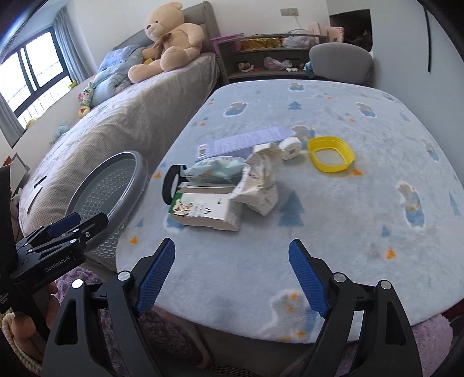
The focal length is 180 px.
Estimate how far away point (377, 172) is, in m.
0.212
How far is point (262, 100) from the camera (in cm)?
42.6
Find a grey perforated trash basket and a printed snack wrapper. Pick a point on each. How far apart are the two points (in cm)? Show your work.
Grey perforated trash basket: at (112, 190), depth ≈ 42.5 cm
Printed snack wrapper: at (257, 189), depth ≈ 18.0 cm
Difference across the image ≈ 36.9 cm
Depth difference = 42.5 - 18.0 = 24.5 cm
Straight-line distance = √(difference across the image² + depth difference²) = √(36.9² + 24.5²) = 44.3 cm
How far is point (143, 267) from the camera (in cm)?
7.9
